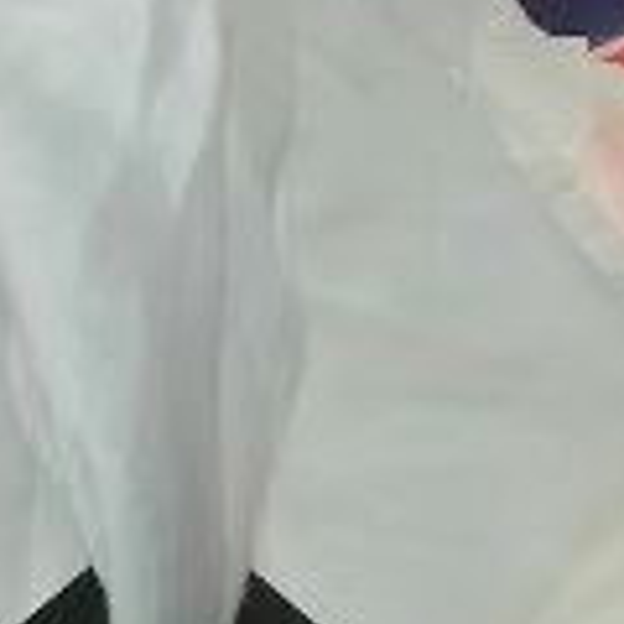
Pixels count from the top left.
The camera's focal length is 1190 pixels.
Input: If you measured straight from the spot at <616, 538> to the spot at <553, 18> with a ruler, what would you get (inches)? No need to be exact. Format: JSON
Output: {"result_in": 12}
Input: Can you tell if the spot at <621, 215> is closer to the camera than the spot at <553, 18>? Format: JSON
Output: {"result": true}
Input: Is the spot at <621, 143> more than 10 inches from where the picture was taken? Format: JSON
Output: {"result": true}
